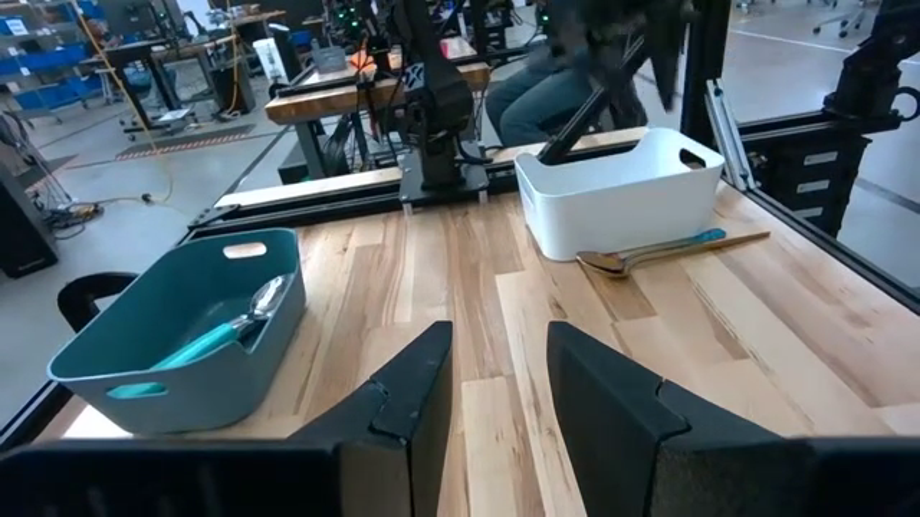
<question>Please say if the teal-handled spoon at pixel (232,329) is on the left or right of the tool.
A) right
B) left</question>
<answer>B)</answer>
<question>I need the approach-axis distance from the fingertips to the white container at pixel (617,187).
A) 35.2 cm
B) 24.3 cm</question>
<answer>A)</answer>
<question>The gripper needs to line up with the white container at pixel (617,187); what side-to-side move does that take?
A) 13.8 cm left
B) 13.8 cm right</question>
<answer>B)</answer>
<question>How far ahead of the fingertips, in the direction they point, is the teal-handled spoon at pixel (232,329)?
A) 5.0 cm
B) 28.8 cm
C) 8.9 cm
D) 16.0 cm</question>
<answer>B)</answer>
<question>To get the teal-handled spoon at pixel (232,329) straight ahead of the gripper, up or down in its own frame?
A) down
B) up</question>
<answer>A)</answer>
